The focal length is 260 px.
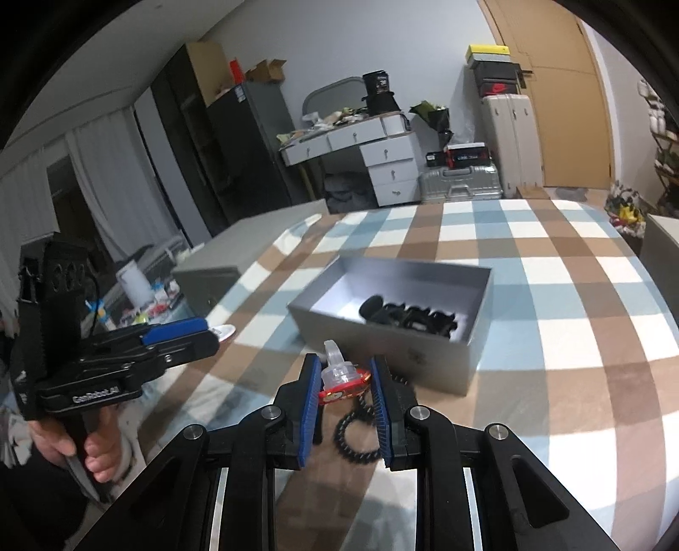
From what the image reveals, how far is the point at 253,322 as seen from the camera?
378mm

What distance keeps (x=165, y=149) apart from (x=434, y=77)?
2772 mm

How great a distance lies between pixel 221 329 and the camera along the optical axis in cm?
18.4

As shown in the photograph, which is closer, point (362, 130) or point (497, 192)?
point (497, 192)

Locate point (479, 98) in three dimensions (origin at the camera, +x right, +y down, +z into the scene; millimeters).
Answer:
(986, -1456, 1343)

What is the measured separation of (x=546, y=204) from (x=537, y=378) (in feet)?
1.402

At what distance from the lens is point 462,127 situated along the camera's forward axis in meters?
1.549

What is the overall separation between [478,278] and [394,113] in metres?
1.630

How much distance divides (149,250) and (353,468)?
2.184 m

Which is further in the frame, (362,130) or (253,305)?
(362,130)

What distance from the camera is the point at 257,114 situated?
158.0 centimetres

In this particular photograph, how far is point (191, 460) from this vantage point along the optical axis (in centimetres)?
5.3

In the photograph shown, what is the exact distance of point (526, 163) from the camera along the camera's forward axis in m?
1.145

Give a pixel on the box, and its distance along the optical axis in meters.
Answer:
[399, 348], 0.195 meters

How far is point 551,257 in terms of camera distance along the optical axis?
0.278 metres

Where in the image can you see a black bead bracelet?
(357, 432)

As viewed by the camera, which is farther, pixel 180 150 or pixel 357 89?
pixel 180 150

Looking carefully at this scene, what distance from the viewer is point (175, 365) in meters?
0.139

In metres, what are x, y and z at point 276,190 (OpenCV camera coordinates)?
(-0.563, -0.842, 1.957)
